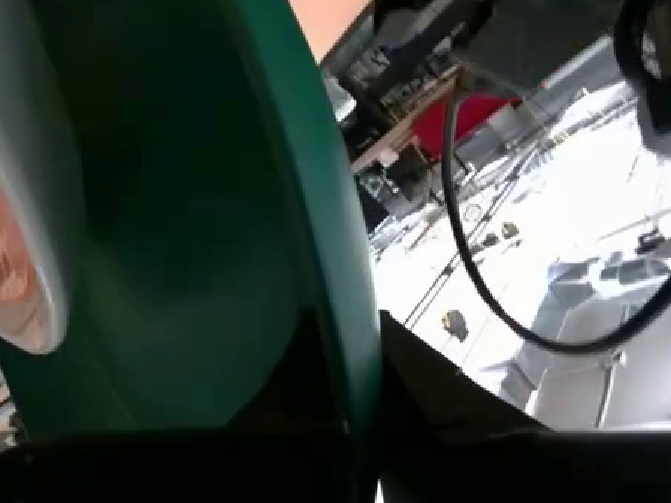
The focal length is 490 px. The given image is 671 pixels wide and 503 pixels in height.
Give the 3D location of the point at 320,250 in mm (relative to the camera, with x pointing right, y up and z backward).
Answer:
(-2, 0, -68)

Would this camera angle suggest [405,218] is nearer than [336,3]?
No

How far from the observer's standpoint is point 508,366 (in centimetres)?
353.4

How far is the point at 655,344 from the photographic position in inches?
123.42

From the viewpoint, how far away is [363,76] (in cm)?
320.2

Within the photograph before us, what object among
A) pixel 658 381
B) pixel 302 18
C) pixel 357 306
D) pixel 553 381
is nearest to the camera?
pixel 357 306

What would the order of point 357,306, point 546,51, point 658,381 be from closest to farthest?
point 357,306 < point 546,51 < point 658,381

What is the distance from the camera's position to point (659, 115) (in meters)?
0.173

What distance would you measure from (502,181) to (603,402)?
7.450ft

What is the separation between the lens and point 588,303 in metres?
3.771

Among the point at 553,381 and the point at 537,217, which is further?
the point at 537,217

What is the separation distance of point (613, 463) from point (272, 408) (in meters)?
0.039

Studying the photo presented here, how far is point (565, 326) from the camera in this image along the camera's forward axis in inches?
147.10

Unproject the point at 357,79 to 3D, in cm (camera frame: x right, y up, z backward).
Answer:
(14.5, 114.0, -321.4)

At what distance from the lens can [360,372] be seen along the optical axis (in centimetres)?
7.4

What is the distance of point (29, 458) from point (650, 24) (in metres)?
0.224

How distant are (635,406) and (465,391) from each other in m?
3.397

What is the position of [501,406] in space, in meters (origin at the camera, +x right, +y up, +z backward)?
(0.022, -0.021, -0.066)

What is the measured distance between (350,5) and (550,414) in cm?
309.8

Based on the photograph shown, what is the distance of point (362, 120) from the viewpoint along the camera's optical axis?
3.262 m

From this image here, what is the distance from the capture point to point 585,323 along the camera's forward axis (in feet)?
11.894

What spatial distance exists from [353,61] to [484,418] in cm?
337.8

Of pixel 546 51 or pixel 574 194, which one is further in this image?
pixel 574 194
